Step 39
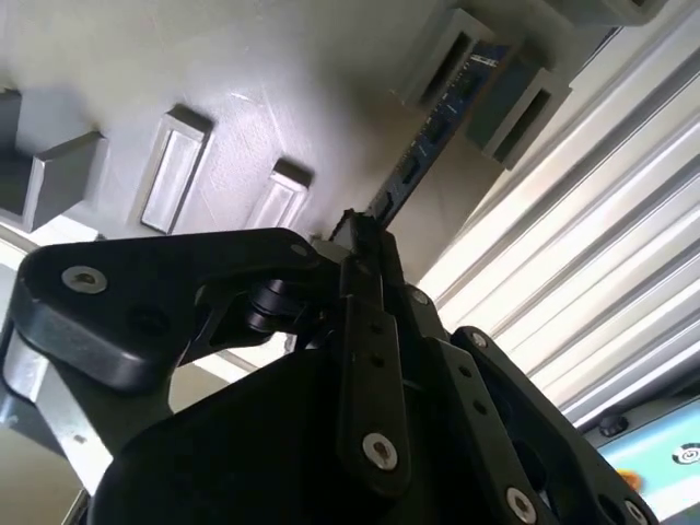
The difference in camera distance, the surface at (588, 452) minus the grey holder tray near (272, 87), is -0.08 m.
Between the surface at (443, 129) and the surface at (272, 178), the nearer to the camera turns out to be the surface at (443, 129).
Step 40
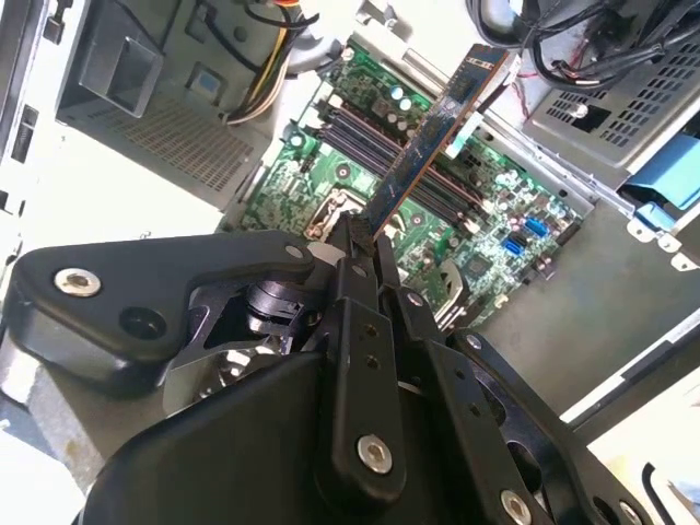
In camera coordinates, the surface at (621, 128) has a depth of 0.24 m.
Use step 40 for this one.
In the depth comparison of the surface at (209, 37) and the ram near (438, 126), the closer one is the ram near (438, 126).
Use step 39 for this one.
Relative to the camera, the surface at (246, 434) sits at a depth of 0.06 m.
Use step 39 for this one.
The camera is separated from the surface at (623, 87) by 0.18 m.
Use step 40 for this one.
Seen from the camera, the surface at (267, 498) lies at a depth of 0.06 m.
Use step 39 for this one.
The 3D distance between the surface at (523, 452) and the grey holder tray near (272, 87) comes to 0.15 m.
